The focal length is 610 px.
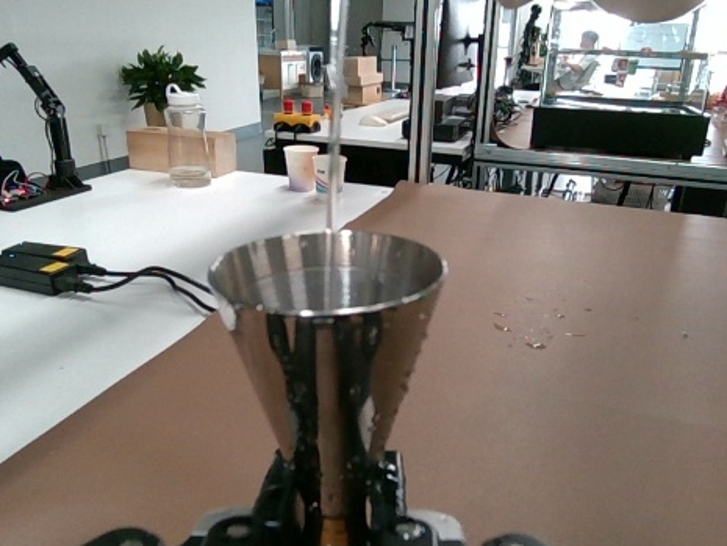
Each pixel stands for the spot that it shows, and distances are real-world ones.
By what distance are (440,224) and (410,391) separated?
53.8 cm

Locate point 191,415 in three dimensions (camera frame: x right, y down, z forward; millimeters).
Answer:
(-147, 121, 518)

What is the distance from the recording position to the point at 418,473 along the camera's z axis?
0.457m

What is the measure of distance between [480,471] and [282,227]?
68.4 centimetres

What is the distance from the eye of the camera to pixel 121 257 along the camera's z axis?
0.898 m

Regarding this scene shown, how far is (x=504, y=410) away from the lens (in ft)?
1.756

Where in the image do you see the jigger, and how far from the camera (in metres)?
(325, 373), 0.109 metres

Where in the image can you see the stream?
[335, 69]

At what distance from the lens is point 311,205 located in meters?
1.199

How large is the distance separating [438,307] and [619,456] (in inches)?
11.94

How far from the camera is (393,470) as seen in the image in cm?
14.9

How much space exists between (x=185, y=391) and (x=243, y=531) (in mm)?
459

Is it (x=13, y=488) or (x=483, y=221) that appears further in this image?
(x=483, y=221)

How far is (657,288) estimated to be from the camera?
0.805 m

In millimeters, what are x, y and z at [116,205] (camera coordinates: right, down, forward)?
(-474, -129, 1171)

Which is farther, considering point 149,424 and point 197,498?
point 149,424

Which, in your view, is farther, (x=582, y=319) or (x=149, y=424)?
(x=582, y=319)

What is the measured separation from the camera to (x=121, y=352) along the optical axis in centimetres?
64.1

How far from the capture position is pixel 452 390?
0.565 m
